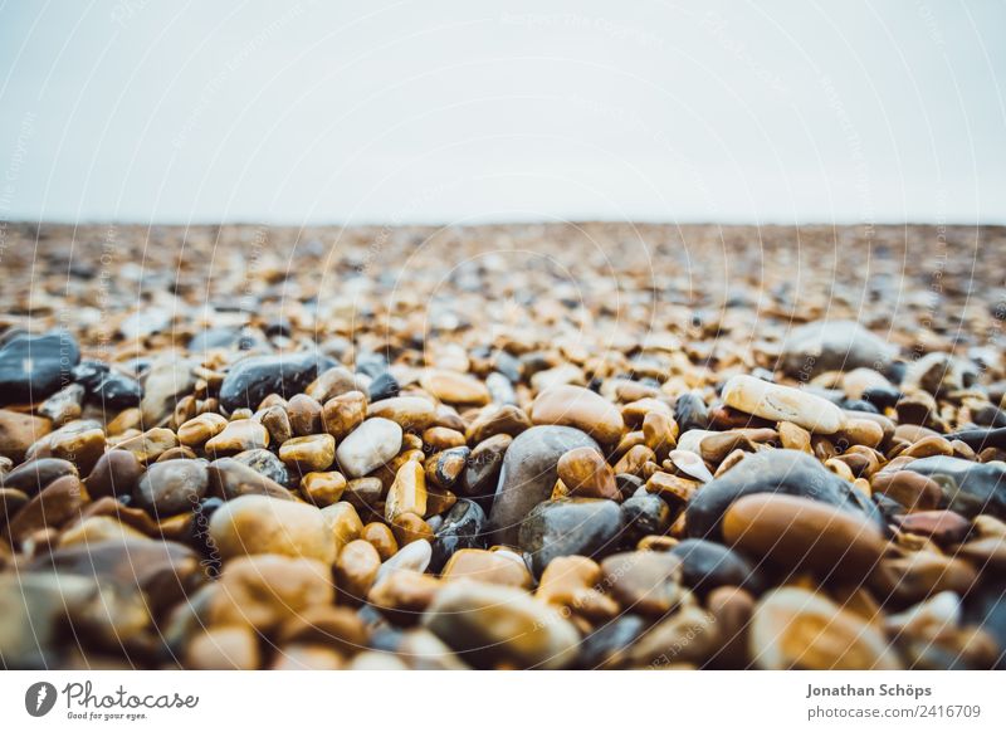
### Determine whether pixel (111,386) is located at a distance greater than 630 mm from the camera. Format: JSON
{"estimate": false}

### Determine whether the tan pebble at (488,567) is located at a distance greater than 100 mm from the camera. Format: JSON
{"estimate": true}

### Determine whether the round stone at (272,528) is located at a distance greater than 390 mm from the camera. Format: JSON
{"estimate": false}

